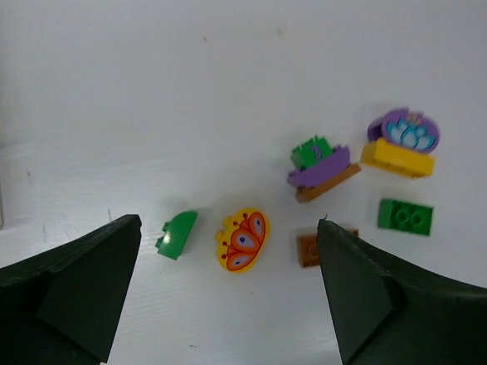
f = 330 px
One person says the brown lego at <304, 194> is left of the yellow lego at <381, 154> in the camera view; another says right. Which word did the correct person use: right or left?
Left

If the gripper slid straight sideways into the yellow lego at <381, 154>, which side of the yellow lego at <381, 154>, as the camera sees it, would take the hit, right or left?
Left

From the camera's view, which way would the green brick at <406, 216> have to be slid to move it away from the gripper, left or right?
Right

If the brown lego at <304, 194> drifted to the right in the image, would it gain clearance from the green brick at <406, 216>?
No

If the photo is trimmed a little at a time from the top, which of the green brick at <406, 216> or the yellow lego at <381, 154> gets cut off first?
The yellow lego

